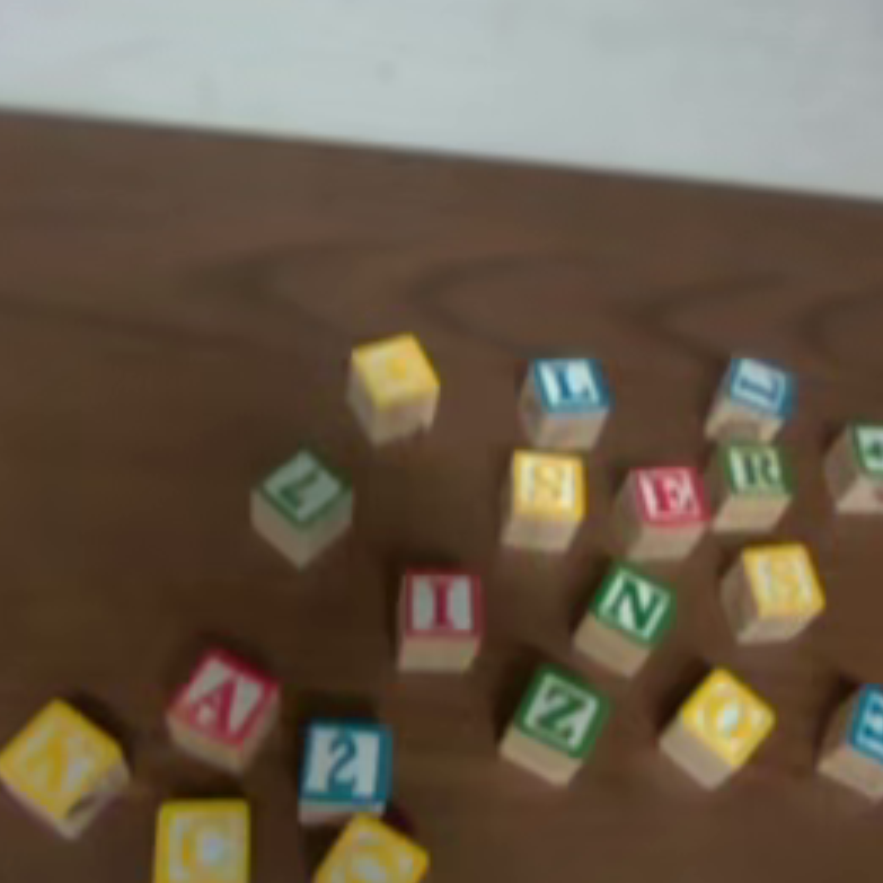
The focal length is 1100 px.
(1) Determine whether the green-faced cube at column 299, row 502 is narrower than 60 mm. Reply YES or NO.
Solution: YES.
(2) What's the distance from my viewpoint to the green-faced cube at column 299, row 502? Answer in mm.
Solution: 436 mm.
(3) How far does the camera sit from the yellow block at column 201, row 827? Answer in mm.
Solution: 369 mm.
